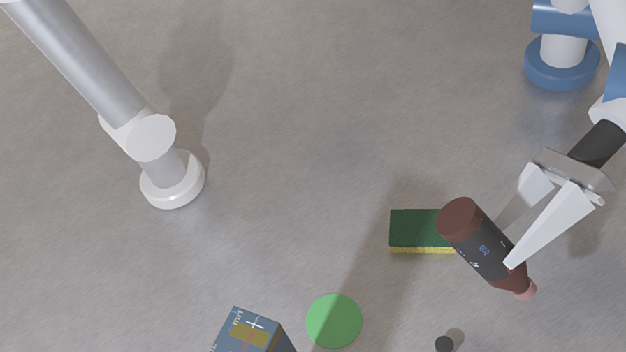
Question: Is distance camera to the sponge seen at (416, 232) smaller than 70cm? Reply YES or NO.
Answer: NO

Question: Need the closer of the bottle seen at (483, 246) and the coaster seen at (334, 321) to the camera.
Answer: the bottle

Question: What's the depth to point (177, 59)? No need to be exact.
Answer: approx. 139cm

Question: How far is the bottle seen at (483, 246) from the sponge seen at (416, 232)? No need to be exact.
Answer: approx. 27cm

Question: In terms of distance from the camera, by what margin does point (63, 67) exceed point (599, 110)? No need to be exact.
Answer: approx. 12cm

